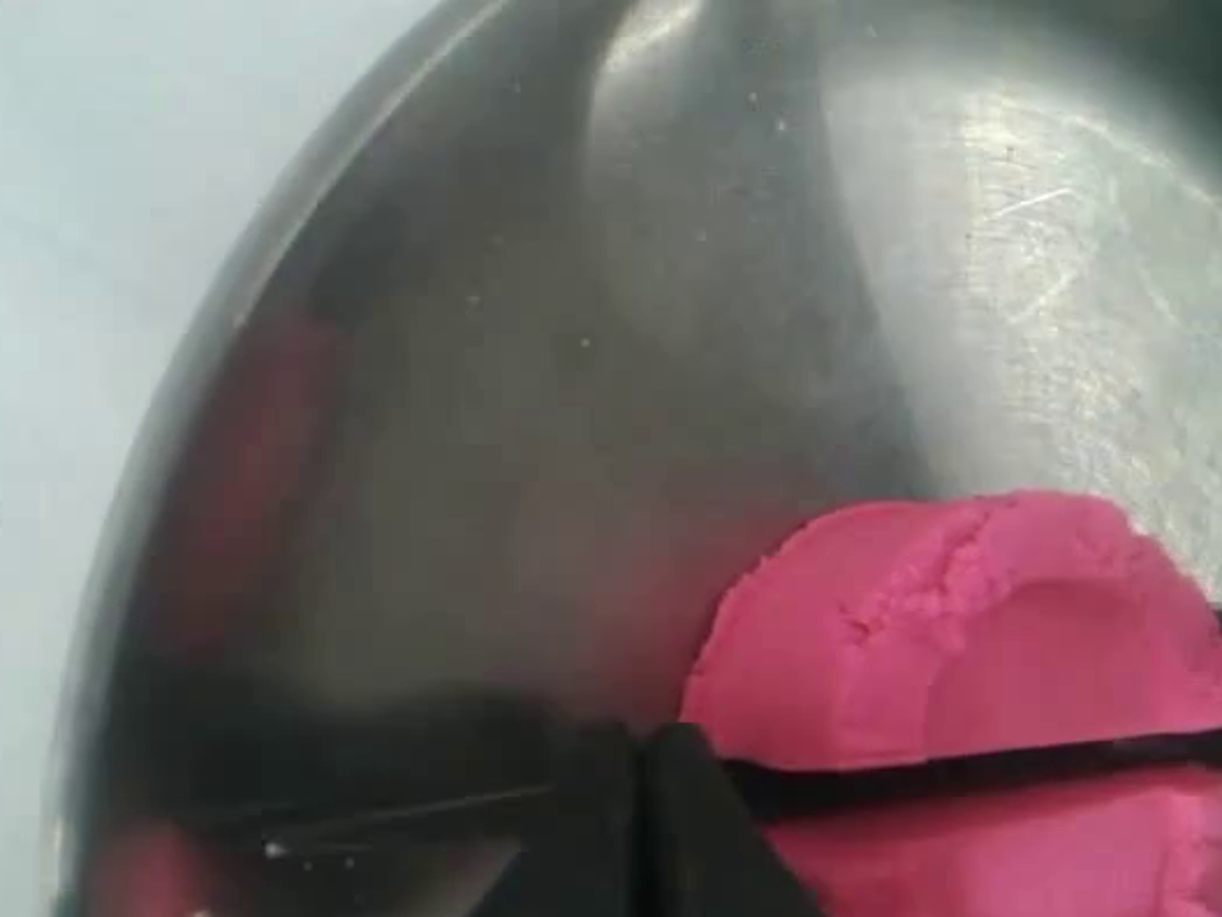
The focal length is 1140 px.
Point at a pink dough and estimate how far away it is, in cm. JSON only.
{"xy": [913, 631], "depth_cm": 12.4}
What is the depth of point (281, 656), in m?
0.123
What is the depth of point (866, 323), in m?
0.164
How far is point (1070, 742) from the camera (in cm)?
13.4
